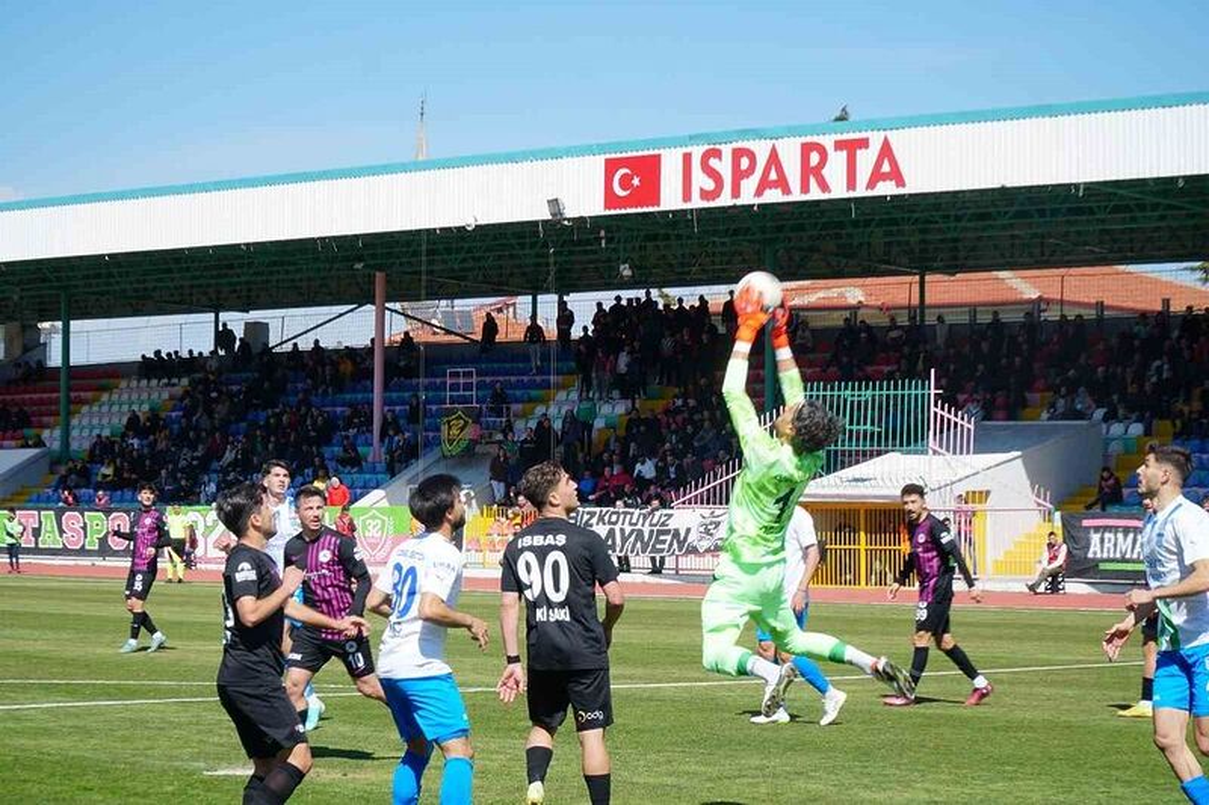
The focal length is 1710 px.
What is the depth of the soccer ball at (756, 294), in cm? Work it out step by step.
Edges: (734, 291), (784, 291)
True span ≈ 28.7 cm
Span in pixels = 784 − 734 = 50 px
Distance from the camera = focal length × true span / span in pixels = 1710 × 28.7 / 50 = 981.5 cm
